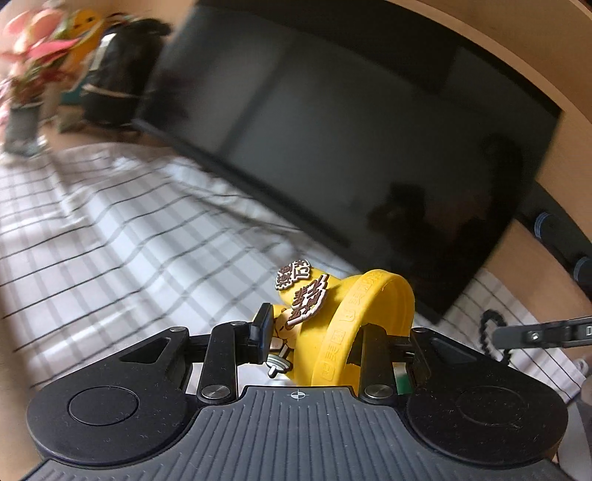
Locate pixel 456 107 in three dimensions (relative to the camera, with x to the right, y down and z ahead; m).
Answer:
(0.222, -0.197, 0.310)

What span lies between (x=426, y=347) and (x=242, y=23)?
1.792 feet

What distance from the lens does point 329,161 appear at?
394mm

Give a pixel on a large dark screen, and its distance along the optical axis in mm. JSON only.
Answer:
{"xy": [333, 147], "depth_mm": 387}

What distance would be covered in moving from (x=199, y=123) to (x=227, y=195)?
14.8 centimetres

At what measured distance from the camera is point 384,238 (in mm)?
391

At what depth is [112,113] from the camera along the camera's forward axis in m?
0.477

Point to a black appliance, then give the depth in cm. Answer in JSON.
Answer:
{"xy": [111, 84], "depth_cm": 43.6}

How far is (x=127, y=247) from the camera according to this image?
302mm

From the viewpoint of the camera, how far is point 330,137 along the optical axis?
1.261 feet

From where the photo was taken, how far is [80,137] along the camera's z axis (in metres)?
0.458

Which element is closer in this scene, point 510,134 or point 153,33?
point 510,134

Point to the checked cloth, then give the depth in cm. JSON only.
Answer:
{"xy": [111, 237], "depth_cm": 30.2}

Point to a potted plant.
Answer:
[25, 73]

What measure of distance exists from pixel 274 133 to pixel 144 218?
236mm

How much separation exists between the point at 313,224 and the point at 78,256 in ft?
1.115

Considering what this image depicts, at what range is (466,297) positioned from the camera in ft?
1.546

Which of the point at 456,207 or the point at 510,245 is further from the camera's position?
the point at 510,245

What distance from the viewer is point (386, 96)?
341 millimetres

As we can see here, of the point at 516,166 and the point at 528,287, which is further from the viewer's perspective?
the point at 528,287

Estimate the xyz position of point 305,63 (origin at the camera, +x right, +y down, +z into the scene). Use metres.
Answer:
(0.008, -0.286, 0.364)

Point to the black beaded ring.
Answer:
(487, 329)
